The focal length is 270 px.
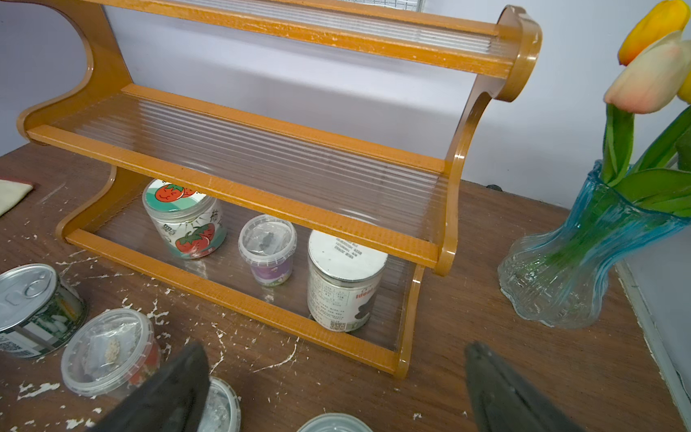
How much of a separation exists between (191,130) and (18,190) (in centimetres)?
36.9

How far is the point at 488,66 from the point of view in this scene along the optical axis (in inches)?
6.63

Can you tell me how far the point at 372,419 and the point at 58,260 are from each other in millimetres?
459

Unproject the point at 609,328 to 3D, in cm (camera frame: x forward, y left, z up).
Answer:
(39.1, -35.5, -14.0)

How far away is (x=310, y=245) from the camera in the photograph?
0.922 ft

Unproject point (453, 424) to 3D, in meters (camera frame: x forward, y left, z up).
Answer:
(0.300, -0.111, -0.202)

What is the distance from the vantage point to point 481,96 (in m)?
0.23

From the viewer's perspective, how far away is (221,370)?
12.05 inches

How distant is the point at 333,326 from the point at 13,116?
0.78 metres

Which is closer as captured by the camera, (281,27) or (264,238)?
(281,27)

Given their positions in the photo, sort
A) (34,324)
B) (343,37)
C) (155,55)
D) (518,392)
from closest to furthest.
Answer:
(518,392), (343,37), (34,324), (155,55)

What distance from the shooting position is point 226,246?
40.8 centimetres

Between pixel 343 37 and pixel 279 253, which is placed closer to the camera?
pixel 343 37

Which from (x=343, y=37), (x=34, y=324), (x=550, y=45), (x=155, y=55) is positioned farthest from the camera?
(x=155, y=55)

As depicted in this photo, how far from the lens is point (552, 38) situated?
0.41 meters

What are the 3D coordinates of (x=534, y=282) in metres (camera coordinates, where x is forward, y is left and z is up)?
(0.357, -0.235, -0.076)

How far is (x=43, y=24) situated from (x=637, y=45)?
953 millimetres

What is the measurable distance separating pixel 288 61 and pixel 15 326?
529mm

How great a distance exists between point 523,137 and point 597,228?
25.8cm

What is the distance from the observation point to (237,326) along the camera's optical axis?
339mm

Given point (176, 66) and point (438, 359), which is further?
point (176, 66)

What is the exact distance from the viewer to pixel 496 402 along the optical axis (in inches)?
3.25

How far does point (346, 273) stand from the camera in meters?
0.26
